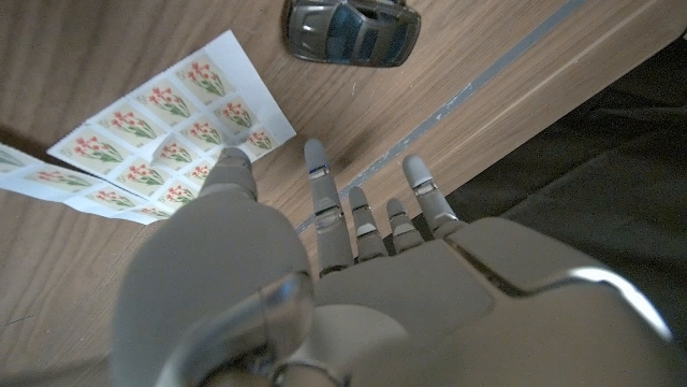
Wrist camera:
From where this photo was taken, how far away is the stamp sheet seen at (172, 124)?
The stamp sheet seen at (172, 124) is at a depth of 5.2 in.
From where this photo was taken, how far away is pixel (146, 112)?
Pixel (146, 112) is at a depth of 4.8 in.
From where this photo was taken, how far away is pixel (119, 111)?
Pixel (119, 111) is at a depth of 4.6 in.
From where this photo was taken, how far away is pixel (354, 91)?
Pixel (354, 91) is at a depth of 6.8 in.
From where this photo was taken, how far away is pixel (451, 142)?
Pixel (451, 142) is at a depth of 12.1 in.
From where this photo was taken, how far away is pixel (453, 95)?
Pixel (453, 95) is at a depth of 9.0 in.
